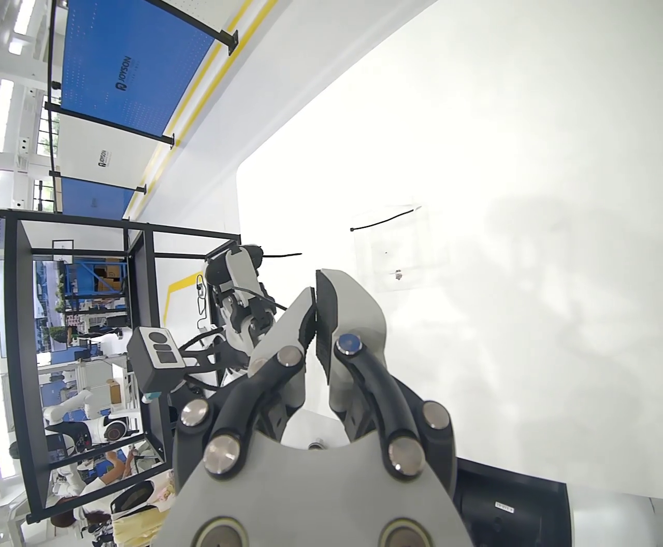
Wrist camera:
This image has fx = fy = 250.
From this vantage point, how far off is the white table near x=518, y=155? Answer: Close to 0.264 m.
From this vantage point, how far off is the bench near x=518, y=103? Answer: Close to 0.263 m.
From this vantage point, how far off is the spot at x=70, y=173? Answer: Close to 2.950 m.
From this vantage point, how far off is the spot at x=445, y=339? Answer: Close to 0.313 m.
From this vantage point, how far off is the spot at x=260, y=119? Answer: Close to 1.789 m.
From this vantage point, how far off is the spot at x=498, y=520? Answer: Close to 0.517 m.
